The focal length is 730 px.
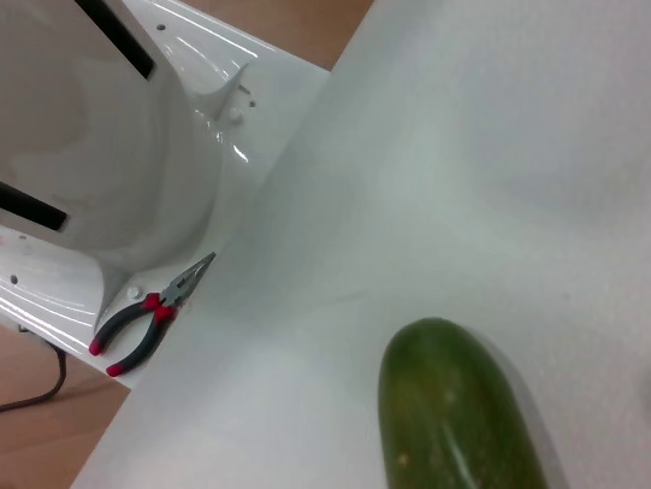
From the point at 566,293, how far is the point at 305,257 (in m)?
0.086

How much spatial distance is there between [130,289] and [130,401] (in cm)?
48.3

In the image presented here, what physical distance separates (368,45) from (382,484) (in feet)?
0.487

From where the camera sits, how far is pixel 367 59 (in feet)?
0.837

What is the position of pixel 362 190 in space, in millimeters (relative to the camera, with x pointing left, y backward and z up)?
(-13, -248, 18)

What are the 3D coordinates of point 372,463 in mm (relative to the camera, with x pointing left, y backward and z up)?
(-15, -234, -70)

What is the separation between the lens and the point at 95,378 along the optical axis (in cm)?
96.6

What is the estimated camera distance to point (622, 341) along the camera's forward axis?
23.1 centimetres

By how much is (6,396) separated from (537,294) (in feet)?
2.997

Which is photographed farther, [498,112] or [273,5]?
[273,5]

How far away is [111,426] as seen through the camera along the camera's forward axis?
9.74 inches

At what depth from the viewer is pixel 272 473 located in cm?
23.8

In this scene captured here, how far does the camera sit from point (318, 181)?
0.823ft

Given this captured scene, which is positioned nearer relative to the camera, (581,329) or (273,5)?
(581,329)

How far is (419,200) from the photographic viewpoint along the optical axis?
9.66 inches

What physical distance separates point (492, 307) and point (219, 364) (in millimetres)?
93

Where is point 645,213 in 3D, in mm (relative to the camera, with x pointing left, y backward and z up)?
(-103, -236, 10)

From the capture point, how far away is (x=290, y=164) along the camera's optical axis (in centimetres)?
25.3

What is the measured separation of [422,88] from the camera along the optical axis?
0.251 meters
